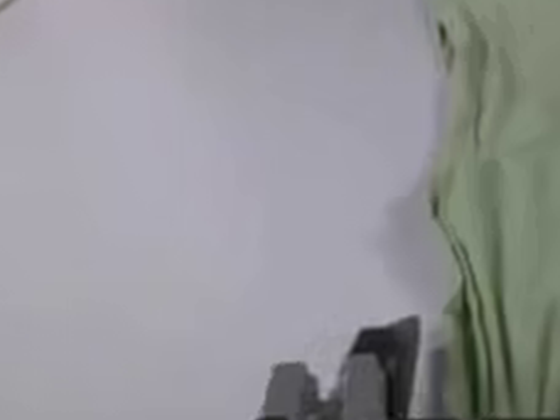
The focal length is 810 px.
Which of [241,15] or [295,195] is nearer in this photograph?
[295,195]

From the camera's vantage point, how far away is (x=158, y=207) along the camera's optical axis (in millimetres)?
331

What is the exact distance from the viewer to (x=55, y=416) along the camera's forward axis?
0.251m

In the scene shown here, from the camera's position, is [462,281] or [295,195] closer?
[462,281]

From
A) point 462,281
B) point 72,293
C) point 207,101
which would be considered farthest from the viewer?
point 207,101

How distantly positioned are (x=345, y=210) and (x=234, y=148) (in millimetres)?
74

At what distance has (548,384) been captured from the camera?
0.764 ft

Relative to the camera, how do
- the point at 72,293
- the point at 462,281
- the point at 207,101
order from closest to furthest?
the point at 462,281
the point at 72,293
the point at 207,101

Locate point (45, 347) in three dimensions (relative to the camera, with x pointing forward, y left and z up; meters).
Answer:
(0.278, 0.070, -0.042)

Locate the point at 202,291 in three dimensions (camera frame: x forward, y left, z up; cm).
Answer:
(28.2, 2.4, -2.6)

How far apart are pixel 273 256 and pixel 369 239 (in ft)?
0.109

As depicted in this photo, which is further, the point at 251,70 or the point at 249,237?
the point at 251,70

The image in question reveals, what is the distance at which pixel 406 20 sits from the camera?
43.5 cm

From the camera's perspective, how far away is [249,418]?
0.760 feet

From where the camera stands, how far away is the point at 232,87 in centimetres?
41.0

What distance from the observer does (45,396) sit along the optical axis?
0.258 metres

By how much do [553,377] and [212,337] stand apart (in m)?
0.104

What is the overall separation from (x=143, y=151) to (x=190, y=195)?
4.9 cm

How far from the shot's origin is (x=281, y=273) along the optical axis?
28.0cm

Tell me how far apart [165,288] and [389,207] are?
0.082m

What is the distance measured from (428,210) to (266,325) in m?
0.074

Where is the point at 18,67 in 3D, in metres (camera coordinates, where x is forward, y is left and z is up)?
(0.486, 0.141, 0.080)

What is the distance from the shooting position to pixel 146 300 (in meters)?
0.285
